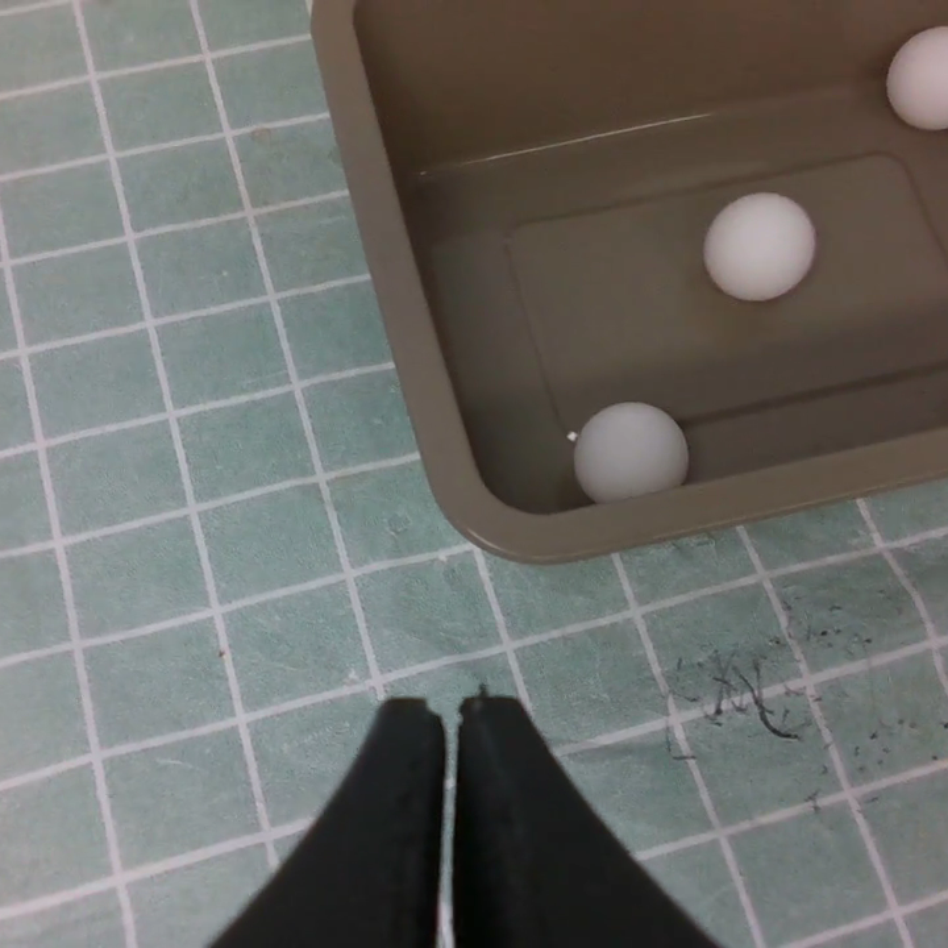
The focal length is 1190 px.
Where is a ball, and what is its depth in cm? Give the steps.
Pixel: (628, 449)
Opposite edges: (574, 463), (684, 436)
Span in the image = √((684 − 574)² + (463 − 436)²) = 113 px
True span ≈ 3.9 cm
Distance from the camera = focal length × true span ÷ span in the image = 1190 × 3.9 ÷ 113 = 41.1 cm
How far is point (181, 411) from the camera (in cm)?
44.0
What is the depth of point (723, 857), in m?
0.390
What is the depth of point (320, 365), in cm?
45.0
